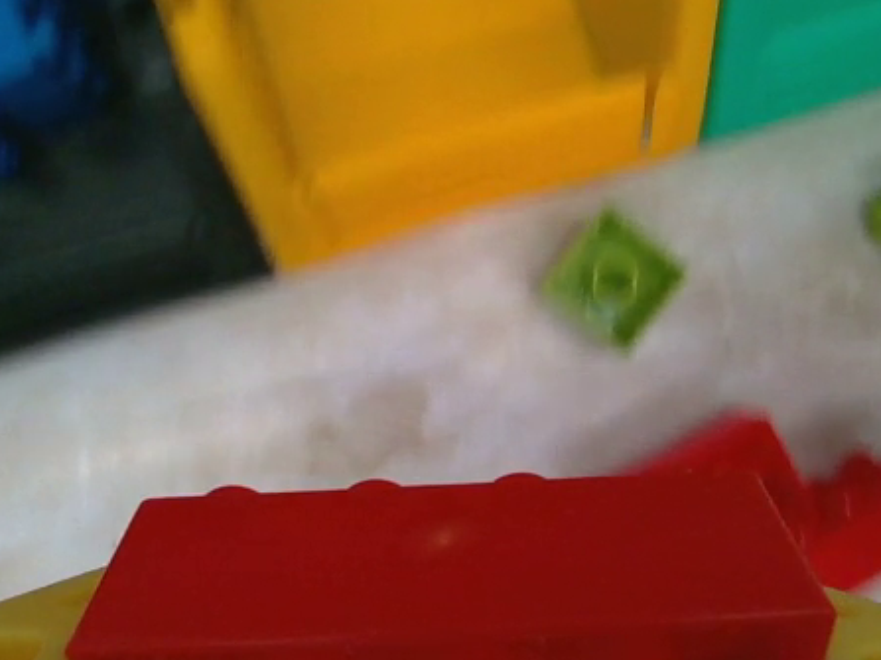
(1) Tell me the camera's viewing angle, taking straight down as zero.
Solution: 4°.
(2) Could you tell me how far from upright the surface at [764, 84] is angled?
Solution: 45°.
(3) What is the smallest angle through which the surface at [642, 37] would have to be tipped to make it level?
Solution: 89°.
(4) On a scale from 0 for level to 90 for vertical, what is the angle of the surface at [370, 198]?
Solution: 43°.
